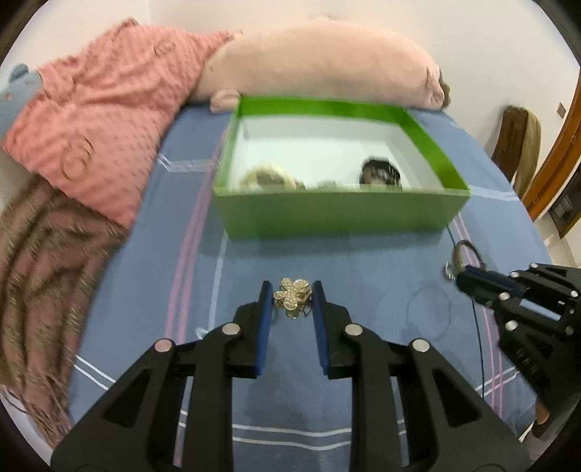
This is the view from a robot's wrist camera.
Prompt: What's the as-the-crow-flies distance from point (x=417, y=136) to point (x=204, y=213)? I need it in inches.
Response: Best guess: 12.8 in.

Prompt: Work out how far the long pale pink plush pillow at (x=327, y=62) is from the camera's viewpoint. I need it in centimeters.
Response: Roughly 35.9 cm.

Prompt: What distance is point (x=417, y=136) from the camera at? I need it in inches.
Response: About 11.2 in.

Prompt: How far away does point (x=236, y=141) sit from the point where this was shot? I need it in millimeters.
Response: About 271 mm.

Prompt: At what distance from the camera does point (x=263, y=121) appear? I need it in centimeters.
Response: 31.8 cm from the camera.

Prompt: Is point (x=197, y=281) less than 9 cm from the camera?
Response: No.

